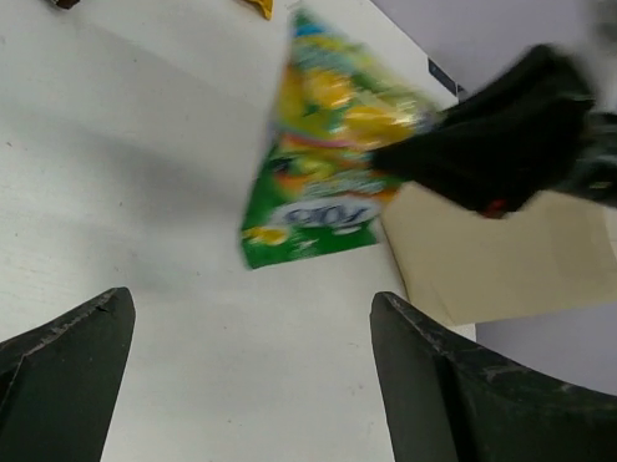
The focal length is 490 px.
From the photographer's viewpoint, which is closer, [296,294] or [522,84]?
[522,84]

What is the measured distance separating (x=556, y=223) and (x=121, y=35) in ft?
1.549

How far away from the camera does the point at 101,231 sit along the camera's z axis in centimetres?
38.3

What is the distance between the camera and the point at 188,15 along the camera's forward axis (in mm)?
498

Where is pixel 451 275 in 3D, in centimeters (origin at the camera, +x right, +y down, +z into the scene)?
(18.2, 5.8, 64.1)

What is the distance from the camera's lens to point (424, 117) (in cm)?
33.1

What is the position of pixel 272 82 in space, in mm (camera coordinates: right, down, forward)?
(-43, -174, 578)

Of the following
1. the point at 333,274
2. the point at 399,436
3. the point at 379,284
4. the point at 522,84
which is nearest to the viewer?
the point at 399,436

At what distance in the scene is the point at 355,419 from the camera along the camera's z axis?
57.8 centimetres

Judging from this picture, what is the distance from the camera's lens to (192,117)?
0.477 m

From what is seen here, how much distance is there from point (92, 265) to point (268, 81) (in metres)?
0.309

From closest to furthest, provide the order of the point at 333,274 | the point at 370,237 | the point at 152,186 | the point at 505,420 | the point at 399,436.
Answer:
the point at 505,420, the point at 399,436, the point at 370,237, the point at 152,186, the point at 333,274

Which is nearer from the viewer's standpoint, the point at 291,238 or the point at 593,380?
the point at 291,238

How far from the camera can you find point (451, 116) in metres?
0.332

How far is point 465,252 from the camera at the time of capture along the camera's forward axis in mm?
618

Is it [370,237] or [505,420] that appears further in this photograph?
[370,237]

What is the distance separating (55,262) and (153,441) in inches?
6.47

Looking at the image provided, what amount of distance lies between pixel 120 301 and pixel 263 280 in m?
0.375

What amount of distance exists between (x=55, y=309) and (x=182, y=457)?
0.166 meters

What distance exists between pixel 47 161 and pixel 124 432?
8.62 inches

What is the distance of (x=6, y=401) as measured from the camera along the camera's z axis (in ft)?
0.245

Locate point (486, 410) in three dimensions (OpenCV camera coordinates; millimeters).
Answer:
(26, 26, 71)

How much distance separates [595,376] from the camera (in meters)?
0.778
